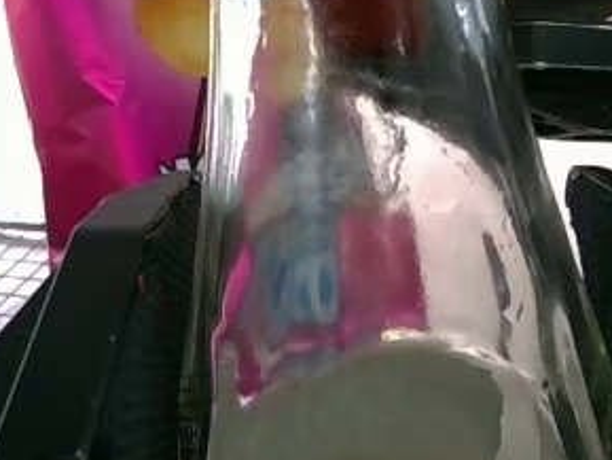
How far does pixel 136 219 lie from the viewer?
8.4 centimetres

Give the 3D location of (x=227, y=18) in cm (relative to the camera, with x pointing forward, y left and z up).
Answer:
(8.1, 0.8, 2.1)

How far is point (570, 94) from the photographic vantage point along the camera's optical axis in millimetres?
114

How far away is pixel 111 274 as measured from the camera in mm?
75

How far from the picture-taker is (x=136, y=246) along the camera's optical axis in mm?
79

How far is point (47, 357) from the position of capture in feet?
0.22

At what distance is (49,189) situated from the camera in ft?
0.84

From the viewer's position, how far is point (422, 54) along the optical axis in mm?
75

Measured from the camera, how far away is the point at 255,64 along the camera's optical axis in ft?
0.26

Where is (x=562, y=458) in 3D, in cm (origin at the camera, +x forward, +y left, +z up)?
(7.5, -2.2, -2.0)

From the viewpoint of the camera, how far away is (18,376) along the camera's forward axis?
0.07 metres

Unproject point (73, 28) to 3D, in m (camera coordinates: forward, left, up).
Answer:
(0.233, 0.066, 0.057)
